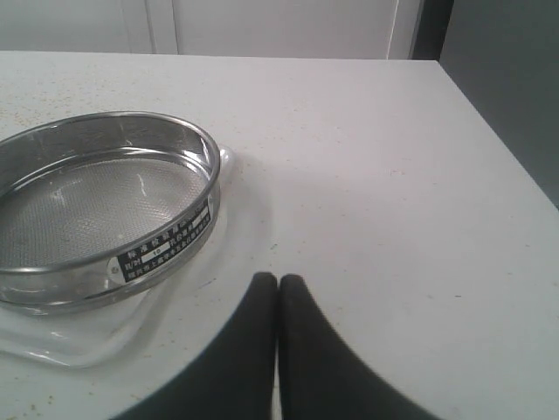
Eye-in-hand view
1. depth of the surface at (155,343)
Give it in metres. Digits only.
0.280
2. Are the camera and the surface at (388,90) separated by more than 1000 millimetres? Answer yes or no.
No.
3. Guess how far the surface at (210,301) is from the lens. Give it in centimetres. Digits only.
30.7
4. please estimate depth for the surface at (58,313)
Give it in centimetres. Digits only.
28.7
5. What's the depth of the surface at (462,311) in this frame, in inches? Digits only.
11.9
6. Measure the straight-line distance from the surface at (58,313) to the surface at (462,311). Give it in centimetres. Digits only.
27.5
